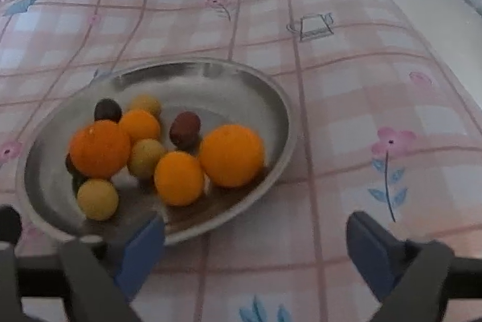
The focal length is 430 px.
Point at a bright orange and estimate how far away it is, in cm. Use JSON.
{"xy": [100, 148], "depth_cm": 25.9}
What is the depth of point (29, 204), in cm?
24.1
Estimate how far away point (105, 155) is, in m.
0.260
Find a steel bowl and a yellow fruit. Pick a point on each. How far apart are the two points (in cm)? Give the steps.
Steel bowl: pixel (220, 92), depth ≈ 35.0 cm
Yellow fruit: pixel (179, 177), depth ≈ 25.7 cm
Offset across the image ≈ 6.1 cm
Depth offset = 35.0 - 25.7 = 9.3 cm
Distance = sqrt(offset across the image^2 + depth offset^2) = sqrt(6.1^2 + 9.3^2) = 11.1 cm
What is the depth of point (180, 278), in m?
0.221
